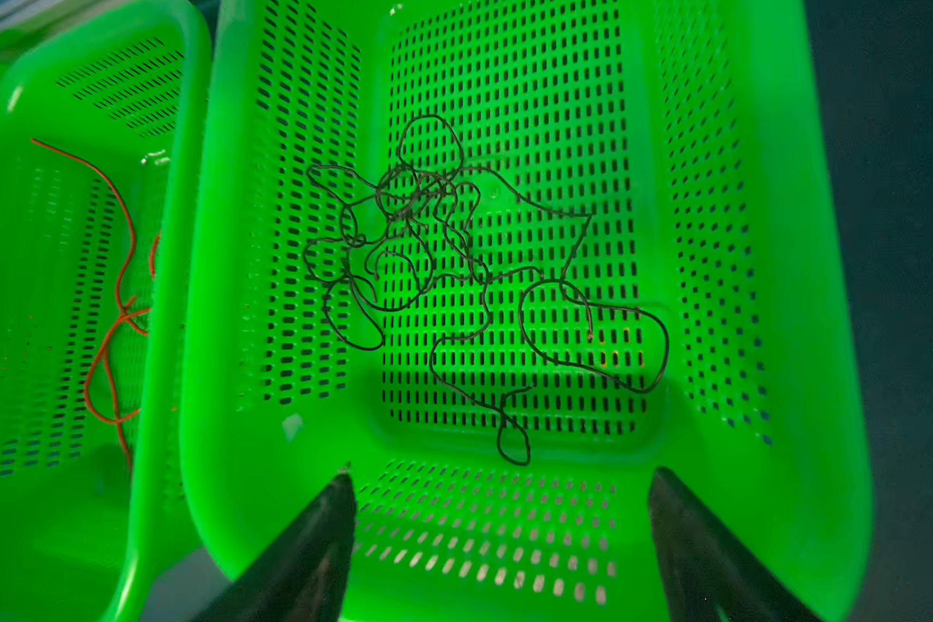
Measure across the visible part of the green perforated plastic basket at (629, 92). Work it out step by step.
Actual span ≈ 26.5 cm
Edge pixels: (190, 305), (845, 305)
Apparent span = 845 - 190 = 655 px
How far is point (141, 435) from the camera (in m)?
0.189
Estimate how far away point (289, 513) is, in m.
0.178
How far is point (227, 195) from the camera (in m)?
0.196
